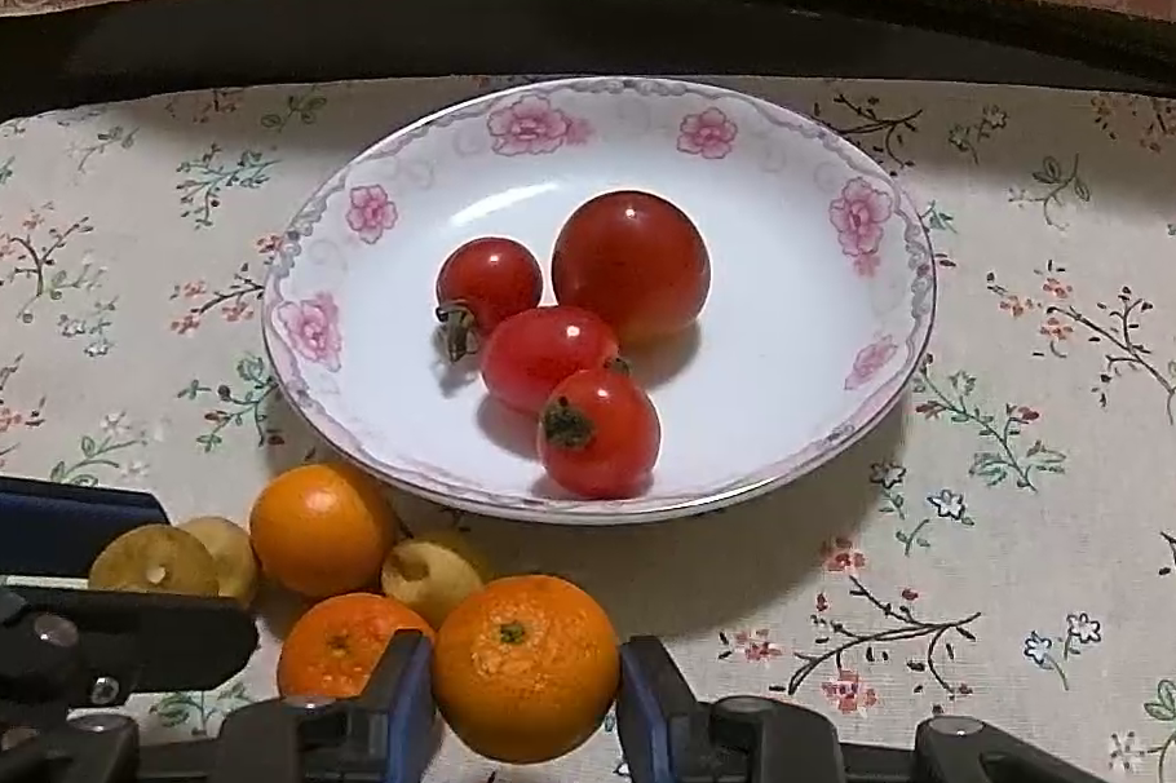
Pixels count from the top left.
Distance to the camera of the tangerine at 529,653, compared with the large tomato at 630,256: closer.
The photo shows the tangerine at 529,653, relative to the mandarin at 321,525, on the right.
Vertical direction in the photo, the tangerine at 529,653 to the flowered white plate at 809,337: up.
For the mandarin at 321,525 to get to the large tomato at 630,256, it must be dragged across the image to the right.
